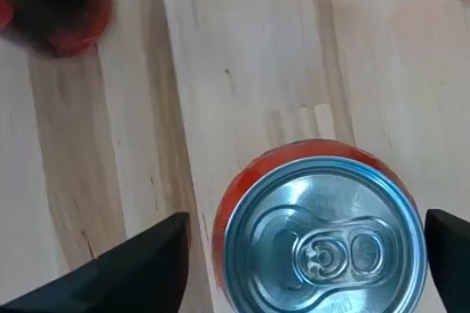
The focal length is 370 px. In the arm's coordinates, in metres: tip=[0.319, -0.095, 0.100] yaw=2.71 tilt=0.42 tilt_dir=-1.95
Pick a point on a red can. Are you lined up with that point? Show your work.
Red can: at (321, 256)
Where the gripper would land: (306, 230)
Gap right in the picture ≈ 0.004 m
Gap up in the picture ≈ -0.006 m
Picture right, in the arm's axes = (cos(yaw), sin(yaw)) = (cos(2.71), sin(2.71)) = (-0.908, 0.418)
Picture up, in the arm's axes = (-sin(yaw), cos(yaw)) = (-0.418, -0.908)
Move = gap right × picture right + gap up × picture up = 0.004 × (-0.908, 0.418) + (-0.006) × (-0.418, -0.908) = (-0.001, 0.007) m
New position = tip + move = (0.319, -0.095) + (-0.001, 0.007) = (0.318, -0.088) m
Distance to move = √((-0.001)² + 0.007²) = 0.007 m
Lined up (within 0.02 m)? 0.007 < 0.02, so yes
